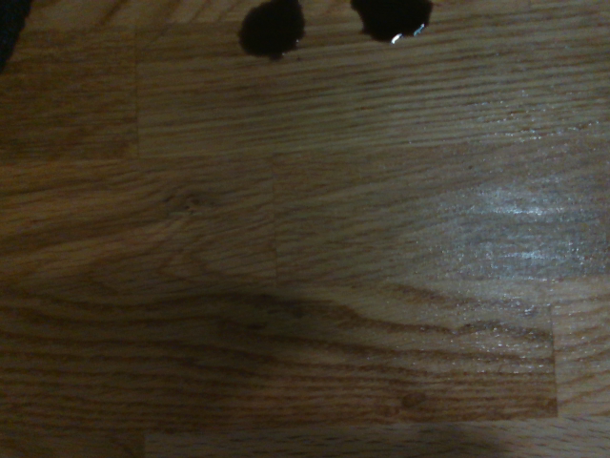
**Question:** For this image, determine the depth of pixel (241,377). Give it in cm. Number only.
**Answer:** 15.9

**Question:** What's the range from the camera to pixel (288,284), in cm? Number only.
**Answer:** 16.0

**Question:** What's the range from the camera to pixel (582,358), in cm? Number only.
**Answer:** 15.7

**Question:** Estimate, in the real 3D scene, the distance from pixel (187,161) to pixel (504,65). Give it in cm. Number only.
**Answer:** 9.3

